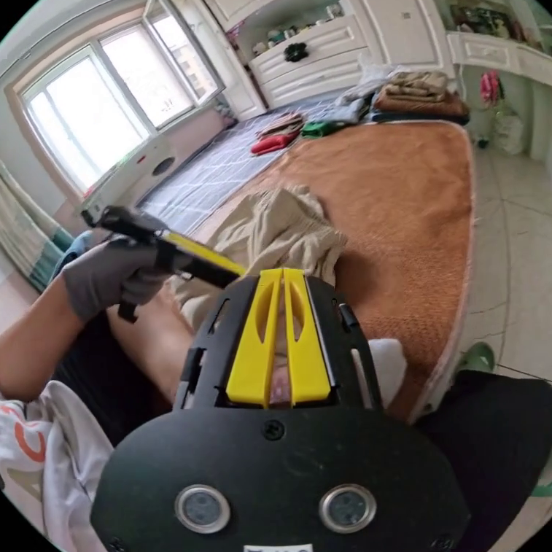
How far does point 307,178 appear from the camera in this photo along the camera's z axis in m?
0.510

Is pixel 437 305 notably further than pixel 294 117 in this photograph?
No

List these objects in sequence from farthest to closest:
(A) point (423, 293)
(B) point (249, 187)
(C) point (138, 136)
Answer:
(C) point (138, 136)
(B) point (249, 187)
(A) point (423, 293)

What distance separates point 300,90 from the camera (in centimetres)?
123.0

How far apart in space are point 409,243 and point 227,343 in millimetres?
284

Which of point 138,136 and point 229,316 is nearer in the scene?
point 229,316

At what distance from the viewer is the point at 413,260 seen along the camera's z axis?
0.770 feet

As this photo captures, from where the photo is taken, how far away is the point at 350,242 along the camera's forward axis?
0.990 feet

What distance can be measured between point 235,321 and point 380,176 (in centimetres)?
45.5

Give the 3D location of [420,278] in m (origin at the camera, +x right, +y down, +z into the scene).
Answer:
(0.179, 0.003, 0.216)

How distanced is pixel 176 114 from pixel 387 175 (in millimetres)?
2463

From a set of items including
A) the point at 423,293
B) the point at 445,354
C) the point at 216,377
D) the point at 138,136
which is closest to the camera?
the point at 216,377

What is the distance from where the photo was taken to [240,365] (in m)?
0.068

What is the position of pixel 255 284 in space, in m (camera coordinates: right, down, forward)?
(-0.010, 0.004, 0.104)

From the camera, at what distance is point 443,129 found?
0.410 meters

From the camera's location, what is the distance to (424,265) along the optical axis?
223mm

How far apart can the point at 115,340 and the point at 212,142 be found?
7.387ft

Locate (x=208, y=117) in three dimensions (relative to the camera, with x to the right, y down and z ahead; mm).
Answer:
(-755, -1719, 1768)

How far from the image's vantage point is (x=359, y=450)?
1.51 inches

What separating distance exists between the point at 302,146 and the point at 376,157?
36.1 cm

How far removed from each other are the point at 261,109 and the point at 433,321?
83.78 inches

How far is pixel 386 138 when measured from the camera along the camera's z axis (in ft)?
1.619

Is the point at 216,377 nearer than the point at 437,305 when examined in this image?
Yes
